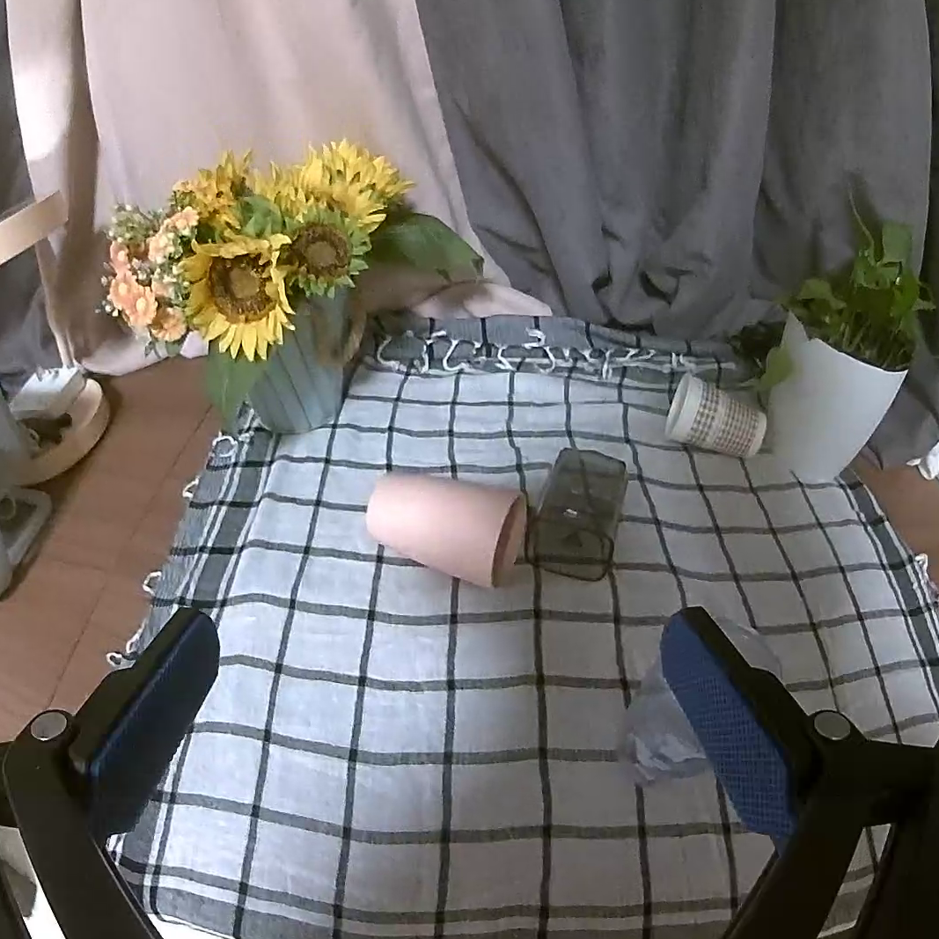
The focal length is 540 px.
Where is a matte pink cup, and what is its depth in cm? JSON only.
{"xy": [462, 530], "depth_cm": 36.0}
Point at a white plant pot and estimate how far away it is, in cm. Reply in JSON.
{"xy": [833, 399], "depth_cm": 39.5}
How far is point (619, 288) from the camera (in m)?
0.562
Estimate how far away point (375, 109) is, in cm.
43.4
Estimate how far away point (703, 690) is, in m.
0.087
